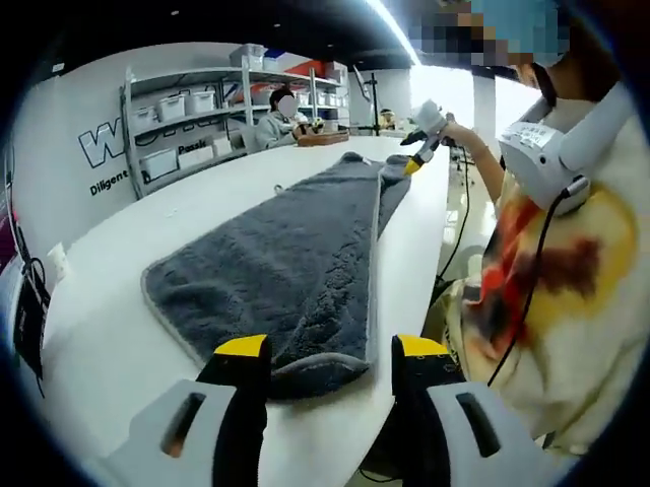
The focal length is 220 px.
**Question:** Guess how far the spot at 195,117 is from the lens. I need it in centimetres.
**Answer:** 166

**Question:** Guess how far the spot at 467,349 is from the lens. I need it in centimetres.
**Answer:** 20

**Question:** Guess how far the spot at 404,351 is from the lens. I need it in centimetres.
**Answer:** 9

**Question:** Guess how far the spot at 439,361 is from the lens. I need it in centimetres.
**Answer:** 7

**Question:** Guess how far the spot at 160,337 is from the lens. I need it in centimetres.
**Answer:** 15

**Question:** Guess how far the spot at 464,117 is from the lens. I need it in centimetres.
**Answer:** 380

